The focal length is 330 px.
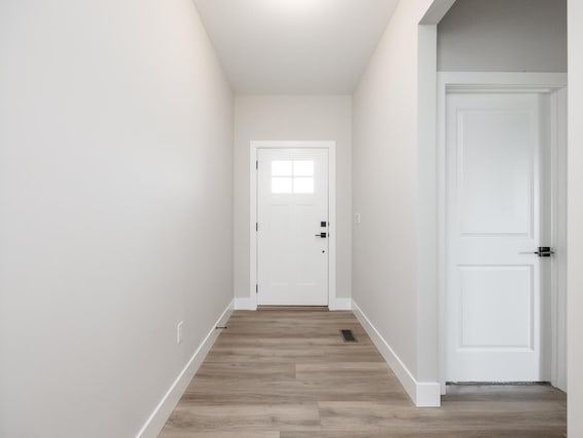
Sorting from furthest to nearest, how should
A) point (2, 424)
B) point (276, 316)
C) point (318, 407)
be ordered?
point (276, 316) → point (318, 407) → point (2, 424)

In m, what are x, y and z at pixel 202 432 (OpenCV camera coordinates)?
(-0.47, 1.14, 1.79)

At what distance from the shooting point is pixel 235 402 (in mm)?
2066

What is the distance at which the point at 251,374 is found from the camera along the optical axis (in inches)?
95.6

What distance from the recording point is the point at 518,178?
2.26 metres

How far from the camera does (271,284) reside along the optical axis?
430 cm

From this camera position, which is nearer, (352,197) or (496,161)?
(496,161)

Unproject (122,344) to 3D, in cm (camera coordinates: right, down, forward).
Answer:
(-71, 53, 143)

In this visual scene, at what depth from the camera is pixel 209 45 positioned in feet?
9.53

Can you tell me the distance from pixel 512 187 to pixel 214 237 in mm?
2493

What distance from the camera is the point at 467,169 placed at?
2.26 meters

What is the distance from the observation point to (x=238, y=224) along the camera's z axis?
4241 millimetres

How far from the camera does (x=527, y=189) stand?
7.41 ft

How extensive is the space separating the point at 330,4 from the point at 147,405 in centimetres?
278

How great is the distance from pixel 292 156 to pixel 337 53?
56.5 inches

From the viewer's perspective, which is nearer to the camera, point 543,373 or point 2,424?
point 2,424

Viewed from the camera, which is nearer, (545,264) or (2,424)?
(2,424)

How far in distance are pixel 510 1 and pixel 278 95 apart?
260cm

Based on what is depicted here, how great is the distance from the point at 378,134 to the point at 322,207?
1.50 metres

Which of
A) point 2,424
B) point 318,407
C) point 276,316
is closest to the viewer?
point 2,424

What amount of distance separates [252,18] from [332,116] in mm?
1818

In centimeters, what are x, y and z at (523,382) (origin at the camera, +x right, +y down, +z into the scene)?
(161, 113, 224)

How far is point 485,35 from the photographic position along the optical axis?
218cm
